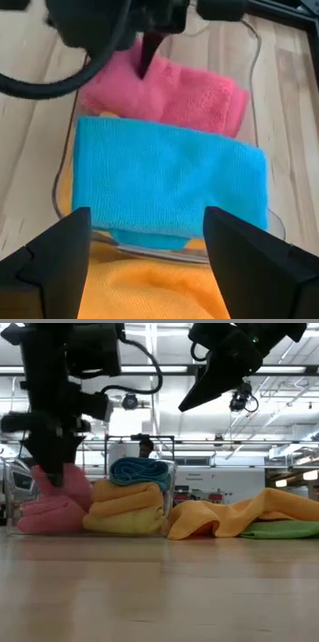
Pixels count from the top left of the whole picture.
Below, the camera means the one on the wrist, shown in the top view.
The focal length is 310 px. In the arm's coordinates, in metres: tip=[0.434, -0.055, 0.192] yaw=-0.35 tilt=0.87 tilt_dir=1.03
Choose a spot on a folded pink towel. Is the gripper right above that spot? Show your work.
Folded pink towel: pixel (175, 88)
Where the gripper would land: (94, 280)
Offset right in the picture ≈ 0.078 m
Offset up in the picture ≈ 0.199 m
Picture right, in the arm's axes = (cos(yaw), sin(yaw)) = (cos(-0.35), sin(-0.35)) = (0.939, -0.343)
Picture up, in the arm's axes = (-sin(yaw), cos(yaw)) = (0.343, 0.939)
Move = offset right × picture right + offset up × picture up = 0.078 × (0.939, -0.343) + 0.199 × (0.343, 0.939) = (0.141, 0.160) m
Goal = tip + move = (0.434, -0.055) + (0.141, 0.160) = (0.575, 0.105) m
Distance to move = √(0.141² + 0.160²) = 0.213 m
Lined up (within 0.02 m)? 0.213 ≥ 0.02, so no
